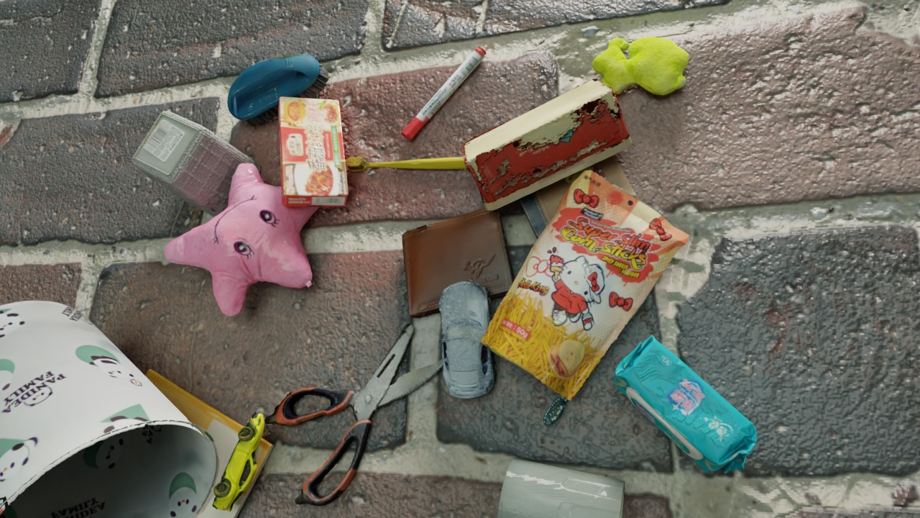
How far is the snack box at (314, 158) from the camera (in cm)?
80.4
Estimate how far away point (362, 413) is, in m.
0.710
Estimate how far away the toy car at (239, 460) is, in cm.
70.9
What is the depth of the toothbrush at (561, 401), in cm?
66.2
